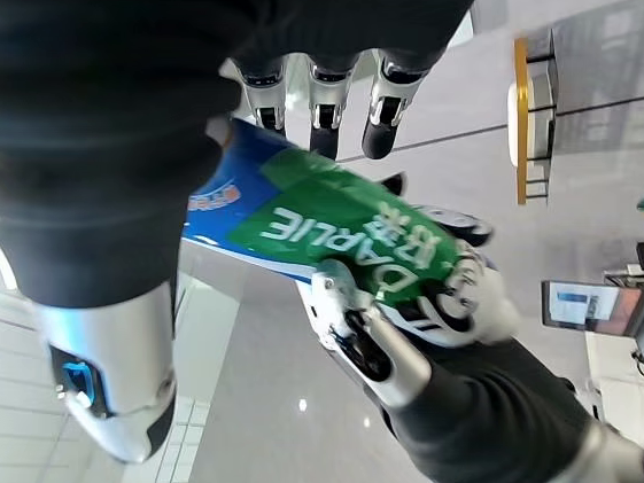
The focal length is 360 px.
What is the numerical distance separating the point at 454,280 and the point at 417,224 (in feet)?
0.150

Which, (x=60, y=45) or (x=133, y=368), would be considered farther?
(x=133, y=368)

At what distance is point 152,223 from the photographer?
62mm

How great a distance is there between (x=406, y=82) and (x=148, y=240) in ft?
0.439

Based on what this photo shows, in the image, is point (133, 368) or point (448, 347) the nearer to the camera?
point (133, 368)

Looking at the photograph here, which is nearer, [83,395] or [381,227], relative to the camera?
[83,395]

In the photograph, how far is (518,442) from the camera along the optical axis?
0.213 m

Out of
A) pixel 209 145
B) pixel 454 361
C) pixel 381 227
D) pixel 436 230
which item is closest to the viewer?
pixel 209 145

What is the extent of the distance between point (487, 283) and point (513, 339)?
0.196 ft

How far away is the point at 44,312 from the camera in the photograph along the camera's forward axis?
0.071 metres

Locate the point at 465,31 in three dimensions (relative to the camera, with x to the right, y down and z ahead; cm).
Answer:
(23.8, -35.1, 63.4)

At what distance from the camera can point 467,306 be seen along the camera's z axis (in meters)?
0.226

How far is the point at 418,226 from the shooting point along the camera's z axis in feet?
0.651

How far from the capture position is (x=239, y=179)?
148 millimetres

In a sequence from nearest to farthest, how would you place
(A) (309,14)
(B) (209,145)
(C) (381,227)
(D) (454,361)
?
(B) (209,145)
(A) (309,14)
(C) (381,227)
(D) (454,361)

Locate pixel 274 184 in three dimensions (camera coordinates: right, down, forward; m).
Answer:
(-0.020, -0.025, 0.153)

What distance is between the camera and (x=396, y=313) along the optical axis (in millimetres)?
220

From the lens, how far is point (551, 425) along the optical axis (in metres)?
0.228

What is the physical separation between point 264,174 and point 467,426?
0.174 m

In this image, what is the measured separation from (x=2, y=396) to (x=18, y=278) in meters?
2.674

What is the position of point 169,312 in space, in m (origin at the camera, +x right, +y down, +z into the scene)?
(-0.047, 0.022, 0.107)

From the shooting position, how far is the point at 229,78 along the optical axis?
67 mm

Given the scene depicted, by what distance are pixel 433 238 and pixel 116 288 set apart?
0.174m
